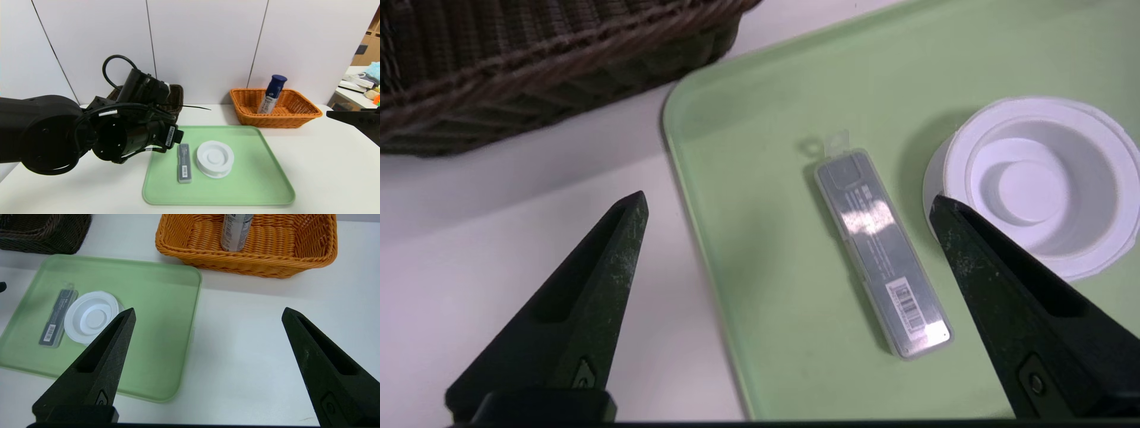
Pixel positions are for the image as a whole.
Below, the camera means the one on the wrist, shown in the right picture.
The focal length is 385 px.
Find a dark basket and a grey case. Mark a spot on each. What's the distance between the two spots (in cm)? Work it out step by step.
Dark basket: pixel (498, 66), depth ≈ 16.9 cm
Grey case: pixel (881, 249), depth ≈ 22.4 cm
Gap across the image ≈ 20.7 cm
Depth gap = 22.4 − 16.9 = 5.5 cm
Straight-line distance = √(gap across the image² + depth gap²) = √(20.7² + 5.5²) = 21.4 cm
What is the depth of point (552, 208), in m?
0.262
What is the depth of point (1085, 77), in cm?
25.1
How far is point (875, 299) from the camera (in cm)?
21.9
